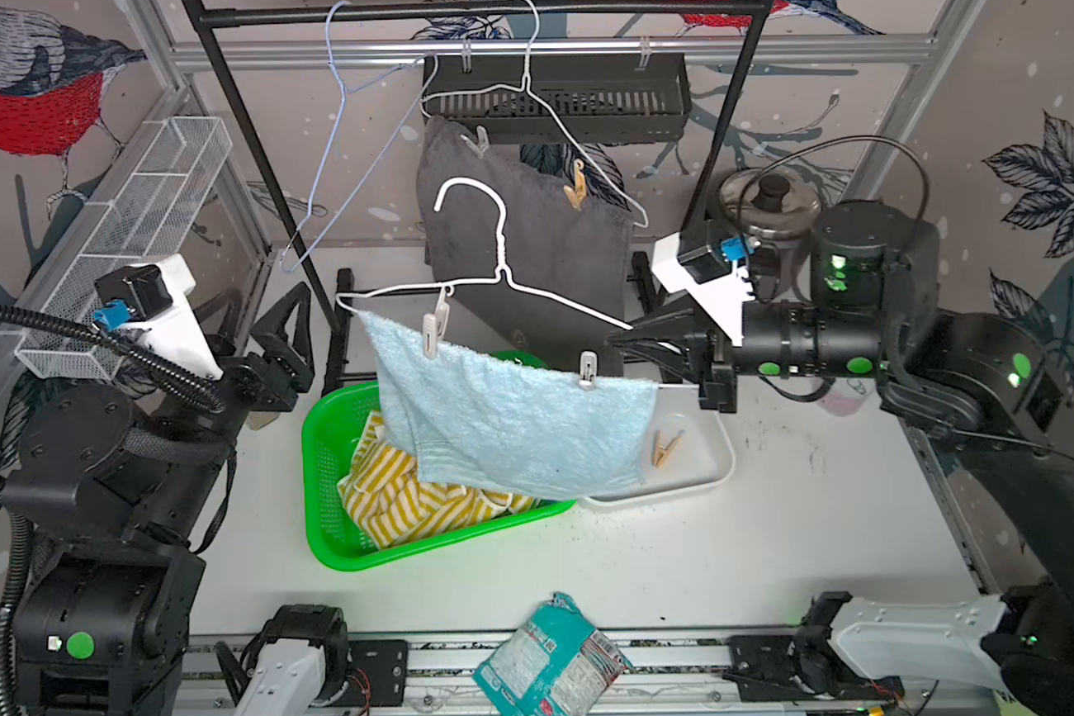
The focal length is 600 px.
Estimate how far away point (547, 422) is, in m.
0.625
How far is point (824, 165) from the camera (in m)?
1.155
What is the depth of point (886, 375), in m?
0.387
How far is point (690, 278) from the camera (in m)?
0.417
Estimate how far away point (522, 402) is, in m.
0.602
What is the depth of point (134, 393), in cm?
89.6
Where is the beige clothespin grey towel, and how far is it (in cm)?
(482, 145), 81.7 cm
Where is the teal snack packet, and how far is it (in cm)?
(556, 672), 71.7 cm
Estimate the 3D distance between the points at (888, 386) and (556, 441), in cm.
35.0
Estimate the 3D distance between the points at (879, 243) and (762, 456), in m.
0.661
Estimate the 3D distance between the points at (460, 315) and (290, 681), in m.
0.634
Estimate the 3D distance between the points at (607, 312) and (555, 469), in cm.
26.9
